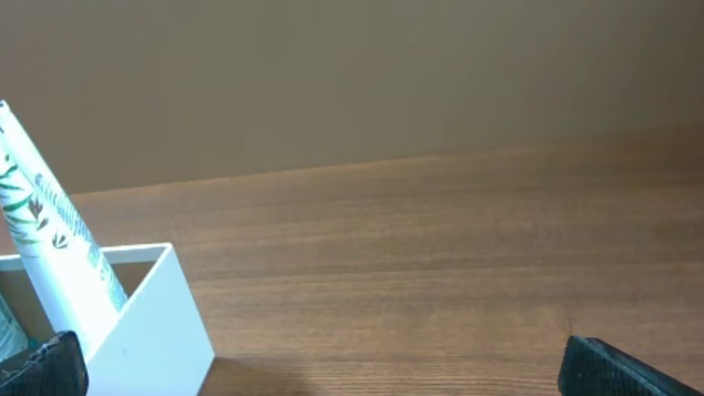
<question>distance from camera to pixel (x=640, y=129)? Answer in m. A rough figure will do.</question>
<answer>0.58</answer>
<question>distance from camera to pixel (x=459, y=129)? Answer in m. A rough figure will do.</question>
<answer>0.60</answer>
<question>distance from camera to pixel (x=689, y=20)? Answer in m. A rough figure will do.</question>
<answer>0.51</answer>
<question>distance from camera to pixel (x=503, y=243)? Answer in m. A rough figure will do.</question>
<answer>0.44</answer>
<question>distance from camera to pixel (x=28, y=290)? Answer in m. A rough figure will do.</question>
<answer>0.35</answer>
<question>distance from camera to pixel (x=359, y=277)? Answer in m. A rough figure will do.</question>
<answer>0.43</answer>
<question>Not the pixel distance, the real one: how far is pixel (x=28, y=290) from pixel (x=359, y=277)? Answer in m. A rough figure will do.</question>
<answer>0.25</answer>
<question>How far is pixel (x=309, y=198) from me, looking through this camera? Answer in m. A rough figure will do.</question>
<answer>0.57</answer>
